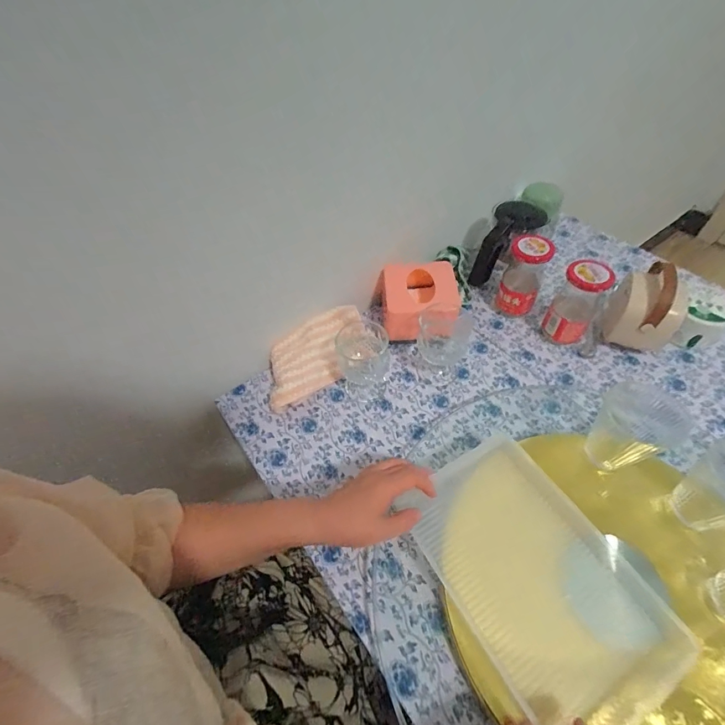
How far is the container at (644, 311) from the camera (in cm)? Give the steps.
Endpoints: (655, 261), (655, 351)
Actual span ≈ 12.8 cm
Span in the image = 351 - 261 = 90 px
Focal length ≈ 380 px
Depth = focal length · actual span / span in the image = 380 · 12.8 / 90 = 54.0 cm
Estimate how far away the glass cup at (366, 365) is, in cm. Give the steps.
Endpoints: (358, 321), (371, 400)
Actual span ≈ 11.1 cm
Span in the image = √((371 - 358)² + (400 - 321)²) = 80 px
Depth = focal length · actual span / span in the image = 380 · 11.1 / 80 = 52.7 cm
